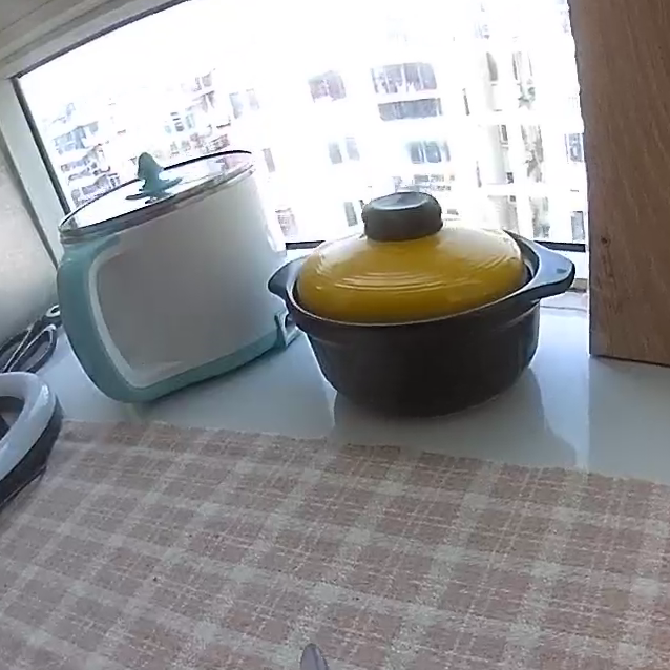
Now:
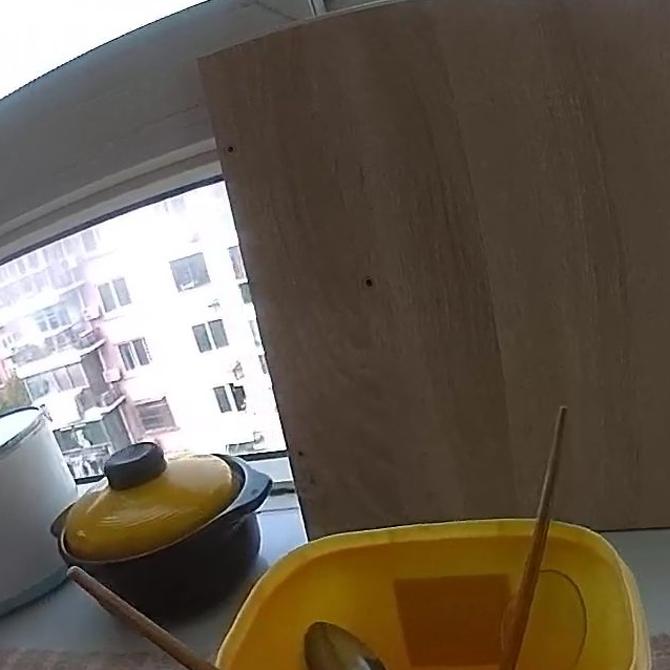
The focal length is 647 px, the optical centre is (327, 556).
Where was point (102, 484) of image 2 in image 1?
[350, 235]
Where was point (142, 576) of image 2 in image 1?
[401, 351]
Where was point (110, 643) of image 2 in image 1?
[339, 431]
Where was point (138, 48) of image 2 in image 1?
out of view
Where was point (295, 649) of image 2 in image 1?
out of view
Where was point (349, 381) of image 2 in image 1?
out of view
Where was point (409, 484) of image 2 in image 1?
out of view
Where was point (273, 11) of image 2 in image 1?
out of view
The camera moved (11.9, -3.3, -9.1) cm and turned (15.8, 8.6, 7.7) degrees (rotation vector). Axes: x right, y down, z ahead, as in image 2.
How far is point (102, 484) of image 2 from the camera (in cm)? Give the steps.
Same point in image 1: (350, 235)
Lens distortion: too large to triangulate
Estimated depth ≈ 50.6 cm
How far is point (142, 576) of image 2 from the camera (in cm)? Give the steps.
Same point in image 1: (401, 351)
Lens distortion: too large to triangulate
Estimated depth ≈ 45.7 cm
